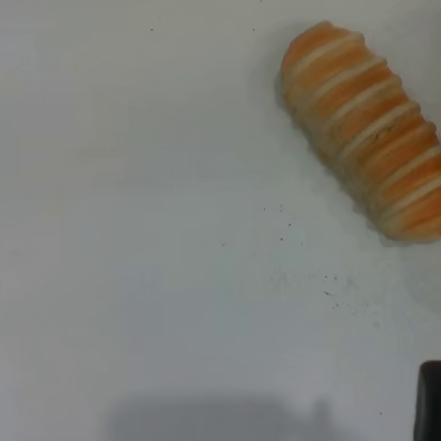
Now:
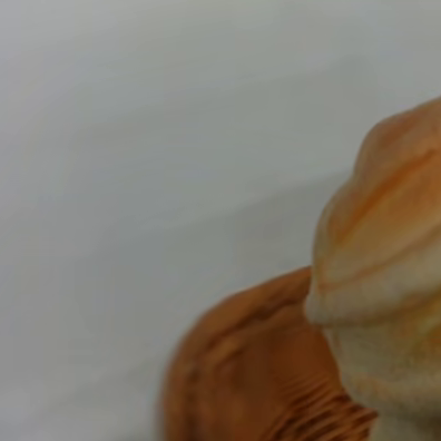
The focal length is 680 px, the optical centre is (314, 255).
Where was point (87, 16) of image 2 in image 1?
out of view
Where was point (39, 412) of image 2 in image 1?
[399, 18]
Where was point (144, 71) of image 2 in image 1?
out of view
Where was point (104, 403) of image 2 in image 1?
[436, 24]
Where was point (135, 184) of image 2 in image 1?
out of view
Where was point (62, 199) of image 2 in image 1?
out of view
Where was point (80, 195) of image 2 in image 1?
out of view
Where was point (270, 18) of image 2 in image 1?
out of view
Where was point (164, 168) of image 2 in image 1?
out of view
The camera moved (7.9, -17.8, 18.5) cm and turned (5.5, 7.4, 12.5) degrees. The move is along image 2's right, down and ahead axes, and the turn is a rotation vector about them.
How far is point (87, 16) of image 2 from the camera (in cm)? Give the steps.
Same point in image 1: out of view, so can't triangulate
Estimated depth ≈ 35.2 cm
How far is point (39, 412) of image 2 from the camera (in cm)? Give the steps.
Same point in image 1: (399, 18)
Lens distortion: small
Without the rotation = (399, 18) rotated by (-5.5, -7.4, -12.5) degrees = (266, 86)
Shift in y = 86 - 412 = -326 px
Pixels from centre = 86 - 255 = -169 px
Depth = (focal length · move down - pixels from centre · move ahead) / shift = (680 · (-17.8) - (-169) · 18.5) / (-326) = (-12104 - (-3126.5)) / (-326) = -8977.5 / (-326) = 27.5 cm
